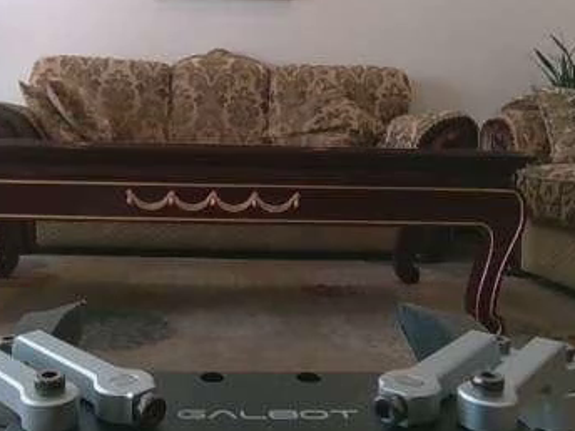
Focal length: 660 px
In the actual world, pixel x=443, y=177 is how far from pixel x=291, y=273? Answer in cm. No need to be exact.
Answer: 99 centimetres
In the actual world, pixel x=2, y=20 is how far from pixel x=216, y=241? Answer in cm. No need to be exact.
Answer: 191 centimetres
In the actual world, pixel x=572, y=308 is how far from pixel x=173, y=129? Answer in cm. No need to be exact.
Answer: 201 centimetres
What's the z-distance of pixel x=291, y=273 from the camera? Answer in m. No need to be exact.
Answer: 2.64 metres
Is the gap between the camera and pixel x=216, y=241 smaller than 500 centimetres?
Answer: yep
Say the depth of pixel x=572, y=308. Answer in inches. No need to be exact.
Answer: 89 inches
